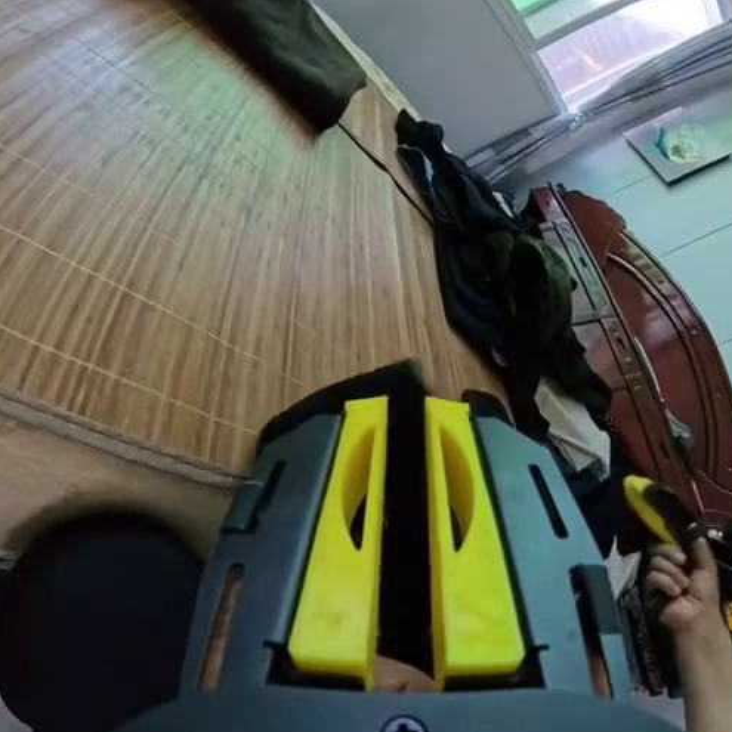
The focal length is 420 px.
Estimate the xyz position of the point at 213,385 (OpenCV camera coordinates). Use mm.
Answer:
(-120, 13, 320)

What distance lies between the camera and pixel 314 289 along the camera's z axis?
48.2 cm

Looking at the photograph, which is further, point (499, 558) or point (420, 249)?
point (420, 249)

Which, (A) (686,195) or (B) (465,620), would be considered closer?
(B) (465,620)

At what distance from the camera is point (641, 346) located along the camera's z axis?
59.09 inches

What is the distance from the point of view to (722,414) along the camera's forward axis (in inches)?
49.58

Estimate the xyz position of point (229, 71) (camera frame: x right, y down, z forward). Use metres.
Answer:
(-0.209, -0.441, 0.530)

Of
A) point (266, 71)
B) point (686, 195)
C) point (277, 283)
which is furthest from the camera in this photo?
point (686, 195)

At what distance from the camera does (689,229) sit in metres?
1.714

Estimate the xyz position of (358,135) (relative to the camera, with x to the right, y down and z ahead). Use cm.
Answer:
(-2.4, -49.7, 83.7)

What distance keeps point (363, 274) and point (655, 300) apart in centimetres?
170.2

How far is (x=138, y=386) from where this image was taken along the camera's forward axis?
26.8 cm

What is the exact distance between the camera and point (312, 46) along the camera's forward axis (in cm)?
67.8

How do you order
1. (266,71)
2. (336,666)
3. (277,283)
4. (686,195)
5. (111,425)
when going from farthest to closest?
(686,195)
(266,71)
(277,283)
(111,425)
(336,666)

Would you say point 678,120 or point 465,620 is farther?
point 678,120

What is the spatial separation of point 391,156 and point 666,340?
1406 mm

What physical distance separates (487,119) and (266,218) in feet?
7.524

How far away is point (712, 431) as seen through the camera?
1.254 metres

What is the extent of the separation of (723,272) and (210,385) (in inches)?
87.97

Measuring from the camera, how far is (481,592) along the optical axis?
0.066 m

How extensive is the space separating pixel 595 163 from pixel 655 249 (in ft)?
2.661

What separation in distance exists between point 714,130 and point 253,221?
2814mm

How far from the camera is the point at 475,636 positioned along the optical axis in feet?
0.194
